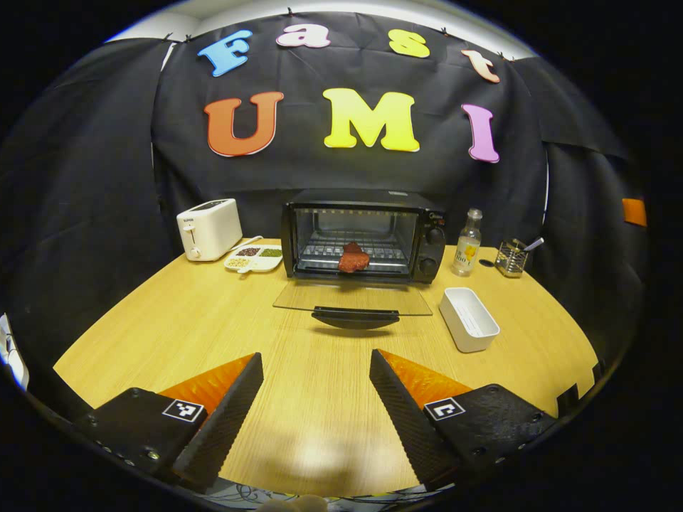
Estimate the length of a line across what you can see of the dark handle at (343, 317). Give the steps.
Actual size ≈ 12.8 cm
Edges: (311, 316), (398, 321)
Apparent size = √((398 - 311)² + (321 - 316)²) = 87 px
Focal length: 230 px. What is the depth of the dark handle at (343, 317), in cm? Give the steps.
Depth = focal length × actual size / apparent size = 230 × 12.8 / 87 = 33.8 cm
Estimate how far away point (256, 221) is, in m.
0.75
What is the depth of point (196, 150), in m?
0.63
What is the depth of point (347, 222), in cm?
64.2
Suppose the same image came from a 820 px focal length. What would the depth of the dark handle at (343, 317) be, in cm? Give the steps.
Depth = focal length × actual size / apparent size = 820 × 12.8 / 87 = 120.6 cm
